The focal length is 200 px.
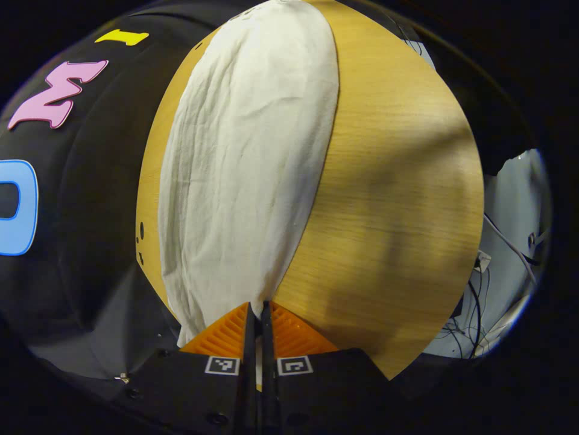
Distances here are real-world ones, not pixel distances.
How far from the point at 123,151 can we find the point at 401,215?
2.377 feet

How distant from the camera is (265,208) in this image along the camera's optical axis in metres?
0.128

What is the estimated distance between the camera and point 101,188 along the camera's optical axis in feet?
1.223

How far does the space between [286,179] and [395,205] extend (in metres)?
0.065

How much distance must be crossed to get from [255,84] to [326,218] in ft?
0.477

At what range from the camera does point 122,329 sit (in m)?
0.328

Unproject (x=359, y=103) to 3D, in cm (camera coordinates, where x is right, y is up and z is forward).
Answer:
(4.3, 7.3, 8.7)

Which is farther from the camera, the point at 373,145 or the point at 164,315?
the point at 164,315

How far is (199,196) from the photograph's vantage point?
176 mm

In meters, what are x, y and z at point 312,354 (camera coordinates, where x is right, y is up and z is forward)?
(0.013, -0.068, 0.065)

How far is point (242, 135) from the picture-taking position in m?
0.141

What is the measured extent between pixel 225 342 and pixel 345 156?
128mm

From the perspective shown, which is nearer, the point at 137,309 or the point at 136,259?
the point at 137,309

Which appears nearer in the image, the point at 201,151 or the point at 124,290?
the point at 201,151

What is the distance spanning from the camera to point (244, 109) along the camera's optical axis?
0.139 meters

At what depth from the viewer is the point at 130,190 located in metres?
0.485

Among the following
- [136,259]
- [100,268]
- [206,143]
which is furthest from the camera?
[136,259]

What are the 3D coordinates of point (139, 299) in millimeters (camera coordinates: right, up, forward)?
(-490, -316, 443)

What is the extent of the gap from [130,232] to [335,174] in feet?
2.302

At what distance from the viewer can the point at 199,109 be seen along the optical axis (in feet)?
0.575

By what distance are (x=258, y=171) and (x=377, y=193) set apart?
0.082m

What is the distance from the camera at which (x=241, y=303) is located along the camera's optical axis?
140 mm

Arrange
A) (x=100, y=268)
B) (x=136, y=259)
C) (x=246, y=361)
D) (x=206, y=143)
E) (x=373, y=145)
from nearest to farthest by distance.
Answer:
(x=246, y=361)
(x=373, y=145)
(x=206, y=143)
(x=100, y=268)
(x=136, y=259)
